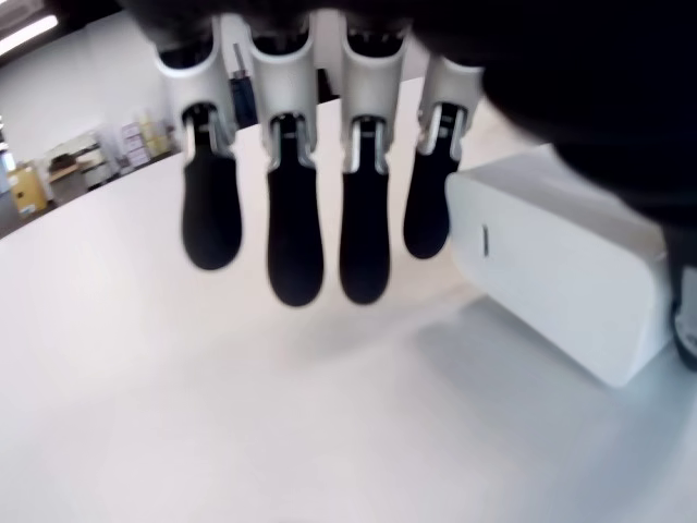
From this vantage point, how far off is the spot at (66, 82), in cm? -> 456.1cm from the camera.
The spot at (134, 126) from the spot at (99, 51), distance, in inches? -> Roughly 49.2in in a straight line.
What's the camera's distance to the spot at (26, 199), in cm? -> Depth: 475.2cm.
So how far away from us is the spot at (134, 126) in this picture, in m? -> The depth is 5.410m.
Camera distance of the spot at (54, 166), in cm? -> I'd estimate 468.4cm.
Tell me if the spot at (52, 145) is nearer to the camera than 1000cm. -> Yes
